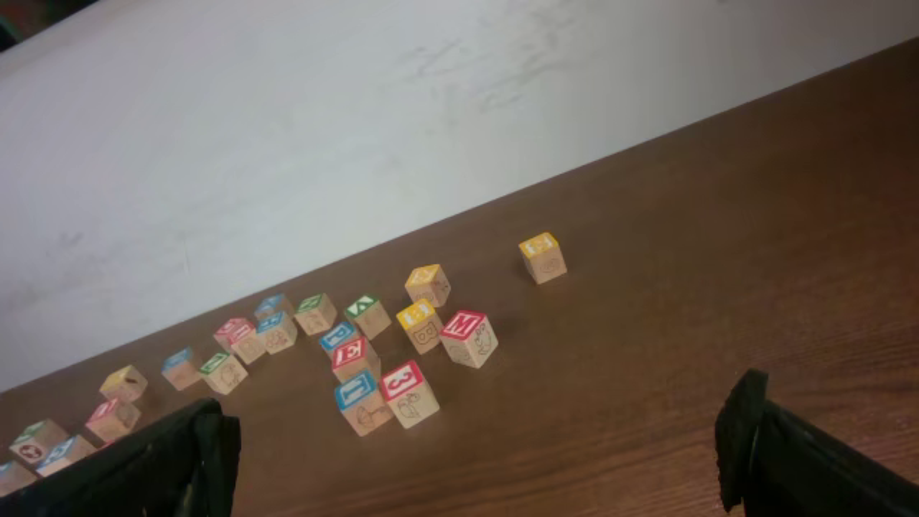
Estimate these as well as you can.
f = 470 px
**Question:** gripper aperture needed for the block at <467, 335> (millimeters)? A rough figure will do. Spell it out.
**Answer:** Forty-two millimetres

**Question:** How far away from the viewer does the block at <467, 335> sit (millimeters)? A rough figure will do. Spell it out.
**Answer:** Three hundred fifty-four millimetres

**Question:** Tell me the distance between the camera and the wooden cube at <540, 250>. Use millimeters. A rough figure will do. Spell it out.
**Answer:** Four hundred sixteen millimetres

